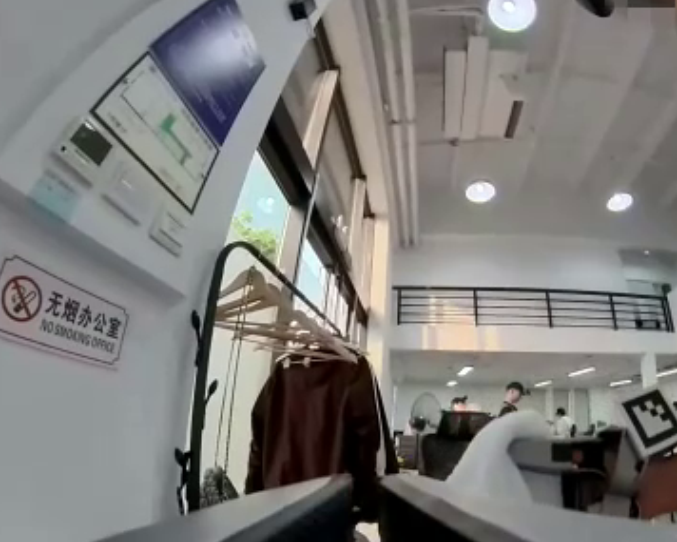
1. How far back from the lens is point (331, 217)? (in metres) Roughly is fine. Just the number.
2.64
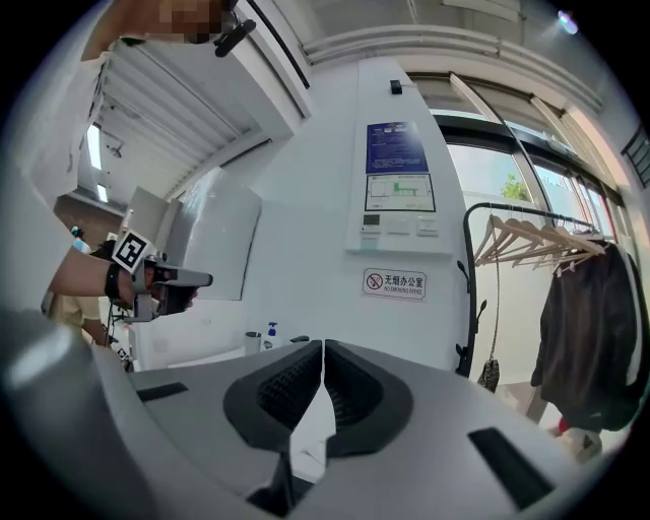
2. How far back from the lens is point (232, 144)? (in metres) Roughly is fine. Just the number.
1.34
